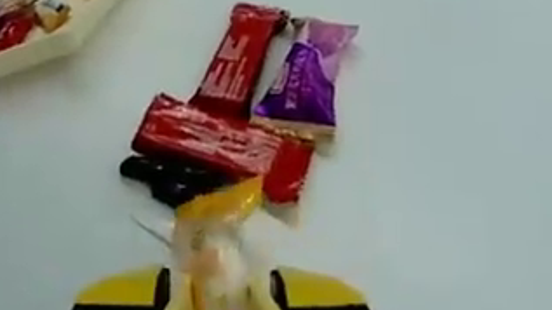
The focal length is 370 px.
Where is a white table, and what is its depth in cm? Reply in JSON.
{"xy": [509, 124], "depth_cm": 16.2}
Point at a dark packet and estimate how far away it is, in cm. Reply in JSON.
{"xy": [169, 181], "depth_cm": 16.5}
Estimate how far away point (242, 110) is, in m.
0.18
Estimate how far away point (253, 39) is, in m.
0.21
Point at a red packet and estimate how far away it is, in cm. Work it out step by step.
Location: (222, 145)
Opposite edges: (144, 122), (305, 178)
Size in pixels = √((305 - 144)² + (178 - 122)²) = 170 px
True size ≈ 8.2 cm
Depth = focal length × true size / size in pixels = 370 × 8.2 / 170 = 17.8 cm
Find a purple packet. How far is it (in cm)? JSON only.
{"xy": [303, 75], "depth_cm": 18.4}
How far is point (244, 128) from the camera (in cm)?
17.2
